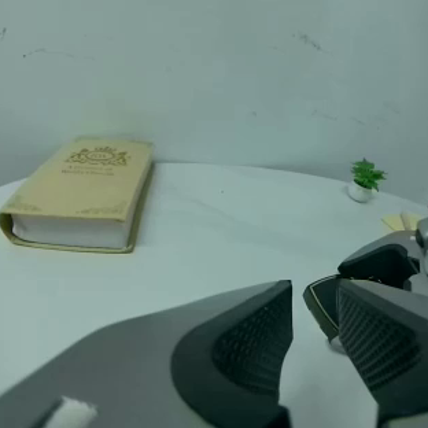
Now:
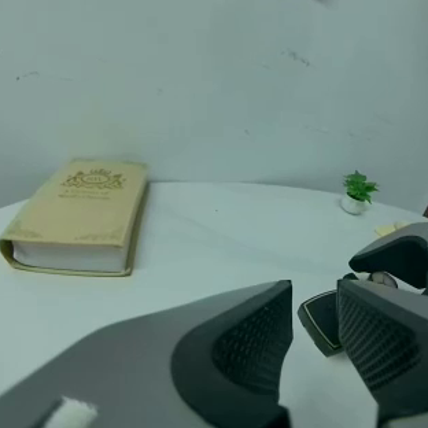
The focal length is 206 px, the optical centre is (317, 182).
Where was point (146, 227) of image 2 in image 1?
[150, 205]
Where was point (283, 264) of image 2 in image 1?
[288, 247]
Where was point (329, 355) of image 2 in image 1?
[333, 341]
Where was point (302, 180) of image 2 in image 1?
[309, 166]
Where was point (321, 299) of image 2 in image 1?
[328, 282]
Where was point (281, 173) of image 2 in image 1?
[288, 158]
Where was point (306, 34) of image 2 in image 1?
[318, 19]
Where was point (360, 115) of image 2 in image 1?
[369, 104]
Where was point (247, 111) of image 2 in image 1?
[256, 94]
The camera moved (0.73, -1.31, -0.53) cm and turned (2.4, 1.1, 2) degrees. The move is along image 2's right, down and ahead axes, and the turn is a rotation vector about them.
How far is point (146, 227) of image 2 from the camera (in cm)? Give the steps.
Same point in image 1: (150, 205)
Lens distortion: too large to triangulate
Depth by eye ≈ 24.9 cm
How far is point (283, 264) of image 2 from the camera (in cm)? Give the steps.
Same point in image 1: (288, 247)
Lens distortion: small
Without the rotation = (288, 247) rotated by (-2.4, -1.1, -2) degrees = (286, 258)
Disparity in y = 258 - 264 = -6 px, too small to triangulate
Depth by eye ≈ 29.1 cm
